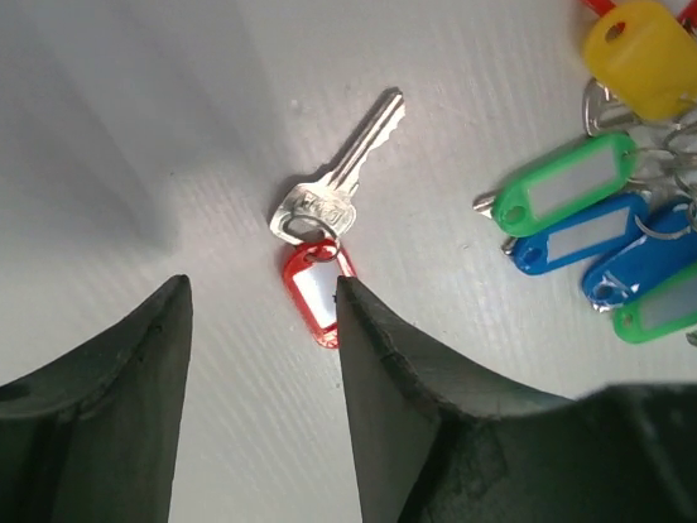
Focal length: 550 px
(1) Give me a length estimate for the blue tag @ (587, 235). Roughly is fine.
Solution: I'd say 0.05m.
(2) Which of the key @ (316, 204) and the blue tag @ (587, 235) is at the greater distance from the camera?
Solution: It would be the blue tag.
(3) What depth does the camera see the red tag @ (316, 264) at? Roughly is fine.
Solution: The depth is 0.17m.
